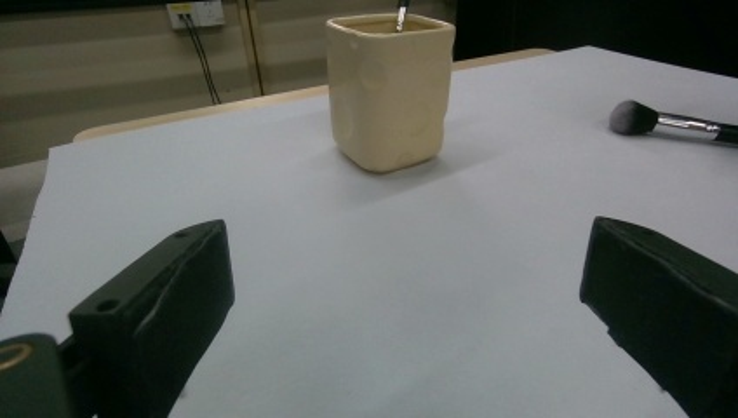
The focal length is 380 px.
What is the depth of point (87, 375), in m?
0.058
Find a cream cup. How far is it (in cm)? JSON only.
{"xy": [392, 89], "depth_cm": 26.9}
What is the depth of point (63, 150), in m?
0.362
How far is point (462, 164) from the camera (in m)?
0.329
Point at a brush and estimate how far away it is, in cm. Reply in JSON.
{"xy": [662, 122], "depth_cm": 37.7}
